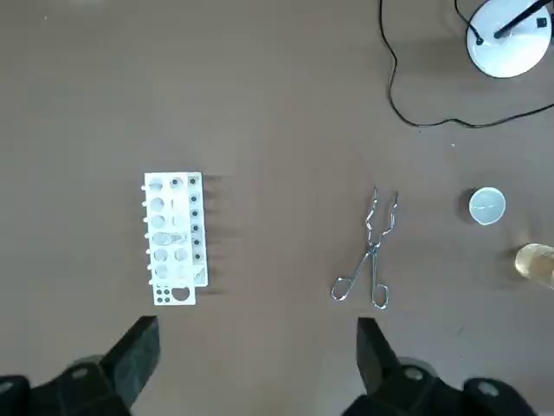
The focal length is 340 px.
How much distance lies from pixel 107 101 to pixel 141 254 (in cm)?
29.3

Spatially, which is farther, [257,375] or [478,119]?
[257,375]

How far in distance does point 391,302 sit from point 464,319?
0.486 feet

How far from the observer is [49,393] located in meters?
0.10

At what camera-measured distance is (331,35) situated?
597 mm

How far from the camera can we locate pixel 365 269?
647 millimetres

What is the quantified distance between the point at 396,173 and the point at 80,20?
0.64m

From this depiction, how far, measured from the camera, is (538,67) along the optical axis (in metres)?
0.59

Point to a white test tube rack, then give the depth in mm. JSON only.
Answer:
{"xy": [174, 238], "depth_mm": 557}

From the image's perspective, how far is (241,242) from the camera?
0.65m

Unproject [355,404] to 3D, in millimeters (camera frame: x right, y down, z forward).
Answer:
(17, 43, 75)

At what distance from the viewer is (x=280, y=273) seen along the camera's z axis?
652 millimetres

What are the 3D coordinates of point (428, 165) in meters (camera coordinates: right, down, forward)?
(0.277, -0.087, 0.620)

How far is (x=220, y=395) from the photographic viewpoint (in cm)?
68.6

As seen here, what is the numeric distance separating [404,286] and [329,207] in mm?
214

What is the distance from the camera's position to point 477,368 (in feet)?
2.19

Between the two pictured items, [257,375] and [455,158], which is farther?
[257,375]
